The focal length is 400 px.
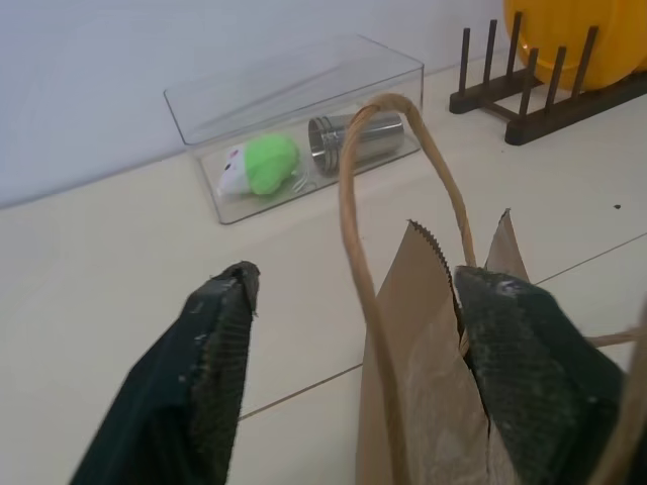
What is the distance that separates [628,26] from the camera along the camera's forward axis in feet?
1.18

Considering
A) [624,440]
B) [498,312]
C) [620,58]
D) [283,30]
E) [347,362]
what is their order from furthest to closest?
1. [283,30]
2. [620,58]
3. [347,362]
4. [498,312]
5. [624,440]

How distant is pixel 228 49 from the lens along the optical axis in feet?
1.56

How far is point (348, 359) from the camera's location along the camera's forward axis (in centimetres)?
26.1

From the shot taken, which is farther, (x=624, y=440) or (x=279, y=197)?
(x=279, y=197)

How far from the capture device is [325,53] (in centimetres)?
51.6

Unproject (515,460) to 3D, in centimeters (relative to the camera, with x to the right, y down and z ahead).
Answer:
(3.6, 4.0, 7.4)

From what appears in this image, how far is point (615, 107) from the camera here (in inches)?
17.43

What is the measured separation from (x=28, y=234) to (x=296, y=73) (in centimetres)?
37.1

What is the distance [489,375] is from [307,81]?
0.52 m

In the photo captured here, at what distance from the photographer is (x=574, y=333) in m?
0.07

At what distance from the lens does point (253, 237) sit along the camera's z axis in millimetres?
375

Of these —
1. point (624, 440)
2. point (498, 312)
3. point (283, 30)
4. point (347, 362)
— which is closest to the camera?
point (624, 440)

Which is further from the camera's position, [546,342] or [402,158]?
[402,158]

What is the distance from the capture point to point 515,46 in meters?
0.47

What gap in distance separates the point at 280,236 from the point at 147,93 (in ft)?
0.87

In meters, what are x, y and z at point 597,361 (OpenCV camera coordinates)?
(0.045, 0.018, 0.064)

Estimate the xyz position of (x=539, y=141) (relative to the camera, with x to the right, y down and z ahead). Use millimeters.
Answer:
(231, -113, 420)

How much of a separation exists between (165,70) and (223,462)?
494 millimetres

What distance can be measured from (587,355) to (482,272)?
0.107 feet

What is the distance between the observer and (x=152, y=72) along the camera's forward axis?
0.46 m

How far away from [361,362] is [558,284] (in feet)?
0.51

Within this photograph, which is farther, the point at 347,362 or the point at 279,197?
the point at 279,197
